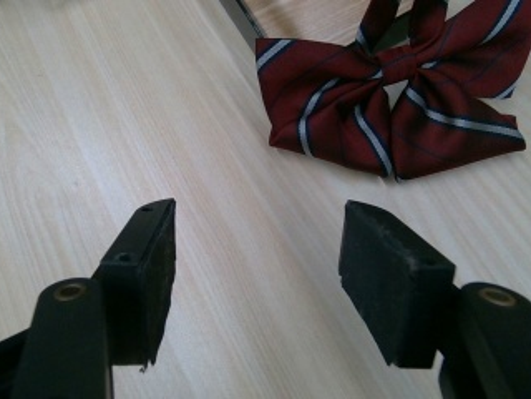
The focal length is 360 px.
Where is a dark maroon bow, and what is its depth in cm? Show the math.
Position in the image: (460, 62)
Edge pixels: (261, 89), (511, 89)
Span in pixels = 511 - 261 = 250 px
Actual span ≈ 12.6 cm
Depth = focal length × actual span / span in pixels = 360 × 12.6 / 250 = 18.1 cm
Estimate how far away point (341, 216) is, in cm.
20.0
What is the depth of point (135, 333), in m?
0.074
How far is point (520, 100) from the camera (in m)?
0.199
